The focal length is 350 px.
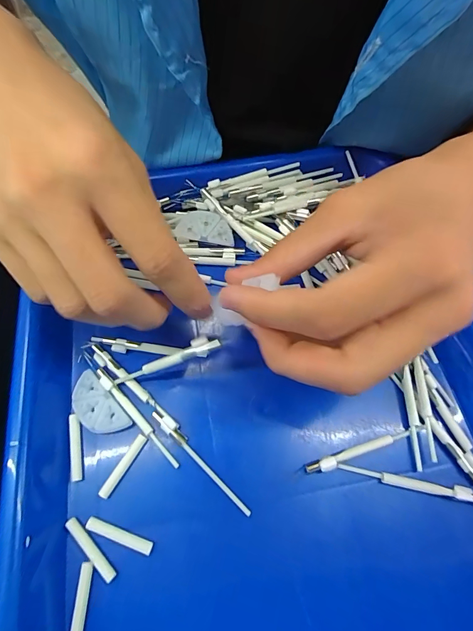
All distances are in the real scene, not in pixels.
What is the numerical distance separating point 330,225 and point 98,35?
0.16 m

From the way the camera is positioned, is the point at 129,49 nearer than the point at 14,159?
No

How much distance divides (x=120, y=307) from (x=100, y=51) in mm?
150

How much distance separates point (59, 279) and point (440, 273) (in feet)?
0.49

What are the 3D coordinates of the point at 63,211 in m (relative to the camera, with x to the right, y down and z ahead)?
(-0.067, -0.040, 0.136)

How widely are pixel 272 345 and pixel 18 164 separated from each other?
12.4cm

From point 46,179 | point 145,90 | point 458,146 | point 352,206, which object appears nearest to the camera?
point 46,179

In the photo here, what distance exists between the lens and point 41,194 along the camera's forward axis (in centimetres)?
13.4

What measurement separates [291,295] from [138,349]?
0.11m

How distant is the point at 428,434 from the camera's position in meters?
0.18

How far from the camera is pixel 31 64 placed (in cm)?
15.2

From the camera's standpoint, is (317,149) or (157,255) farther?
(317,149)

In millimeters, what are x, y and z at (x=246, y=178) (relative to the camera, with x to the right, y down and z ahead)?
(7, -94, 240)

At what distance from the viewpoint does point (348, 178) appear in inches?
9.64

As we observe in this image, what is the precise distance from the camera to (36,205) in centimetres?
13.5

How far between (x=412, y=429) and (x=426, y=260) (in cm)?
10.4

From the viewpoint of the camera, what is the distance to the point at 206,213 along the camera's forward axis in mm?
232

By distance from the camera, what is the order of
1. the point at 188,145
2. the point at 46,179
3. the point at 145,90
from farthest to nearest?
1. the point at 188,145
2. the point at 145,90
3. the point at 46,179

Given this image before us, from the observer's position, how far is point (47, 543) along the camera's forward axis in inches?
6.41

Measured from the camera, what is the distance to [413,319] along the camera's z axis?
5.21 inches

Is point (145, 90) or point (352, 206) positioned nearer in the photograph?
point (352, 206)

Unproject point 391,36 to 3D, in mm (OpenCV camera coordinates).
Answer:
(70, -125, 157)

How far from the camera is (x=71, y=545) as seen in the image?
167mm
